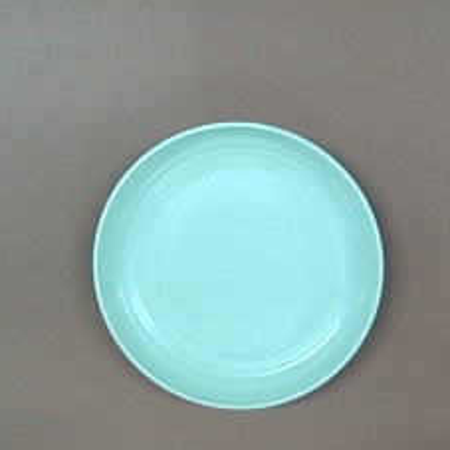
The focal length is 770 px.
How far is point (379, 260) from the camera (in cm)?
51.6
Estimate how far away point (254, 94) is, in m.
0.530
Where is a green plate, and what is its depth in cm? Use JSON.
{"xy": [238, 240], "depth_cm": 53.9}
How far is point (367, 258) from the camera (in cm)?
52.2
